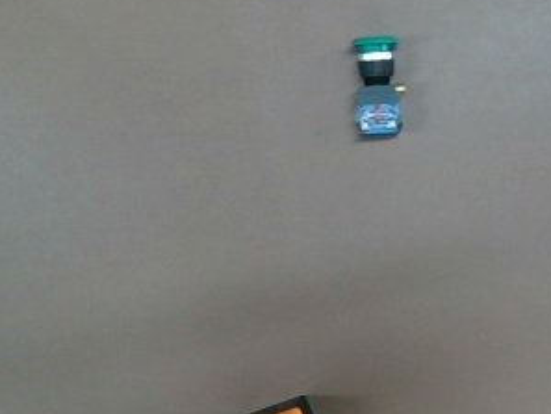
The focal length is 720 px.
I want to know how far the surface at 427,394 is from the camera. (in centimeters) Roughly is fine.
It's about 62 centimeters away.

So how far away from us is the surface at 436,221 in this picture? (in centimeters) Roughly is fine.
Maybe 60 centimeters.

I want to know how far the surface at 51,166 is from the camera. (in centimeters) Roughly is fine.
That's 67 centimeters.

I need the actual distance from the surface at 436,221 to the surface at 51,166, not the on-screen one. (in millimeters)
344 millimeters

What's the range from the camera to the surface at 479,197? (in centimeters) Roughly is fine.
59 centimeters.

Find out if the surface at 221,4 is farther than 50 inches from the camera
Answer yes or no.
No.

